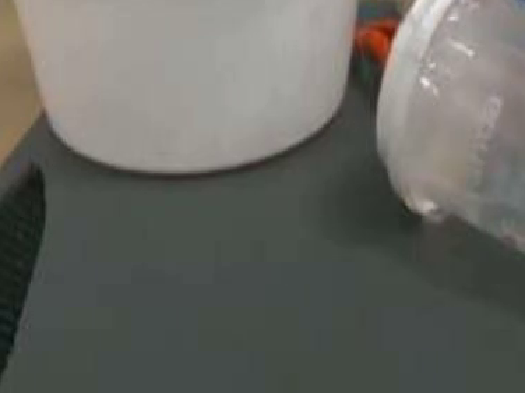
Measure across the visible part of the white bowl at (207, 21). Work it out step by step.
Real size: about 17.5 cm
Endpoints: (21, 21), (353, 21)
Size in pixels = 353 - 21 = 332 px
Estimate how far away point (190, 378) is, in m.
0.244
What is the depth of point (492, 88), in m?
0.261
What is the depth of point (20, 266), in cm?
10.8
